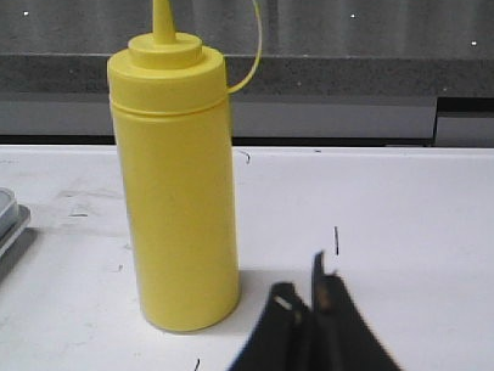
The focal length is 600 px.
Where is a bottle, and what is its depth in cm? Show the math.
Position in the image: (170, 91)
Opposite edges: (121, 162), (230, 151)
Size in pixels = sqrt((230 - 121)^2 + (162 - 151)^2) = 110 px
Actual size: about 5.8 cm
Distance from the camera = focal length * actual size / size in pixels = 600 * 5.8 / 110 = 31.6 cm
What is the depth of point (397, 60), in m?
0.556
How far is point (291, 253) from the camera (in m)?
0.443
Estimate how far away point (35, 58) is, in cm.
55.9
